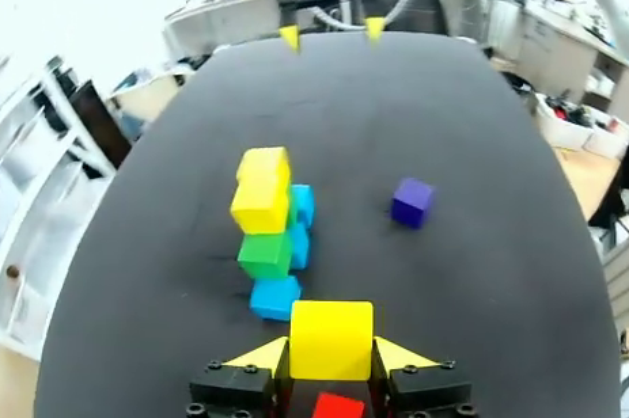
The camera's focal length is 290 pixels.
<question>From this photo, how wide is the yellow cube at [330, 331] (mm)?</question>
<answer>32 mm.</answer>
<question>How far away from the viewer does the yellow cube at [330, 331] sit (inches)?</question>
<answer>4.3 in.</answer>
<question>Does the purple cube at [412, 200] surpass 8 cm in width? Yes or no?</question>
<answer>No.</answer>
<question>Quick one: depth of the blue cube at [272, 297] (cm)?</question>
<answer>20.8 cm.</answer>
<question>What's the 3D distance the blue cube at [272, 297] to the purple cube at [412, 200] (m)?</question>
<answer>0.145 m.</answer>
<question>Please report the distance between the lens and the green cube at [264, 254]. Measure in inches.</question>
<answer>7.7 in.</answer>
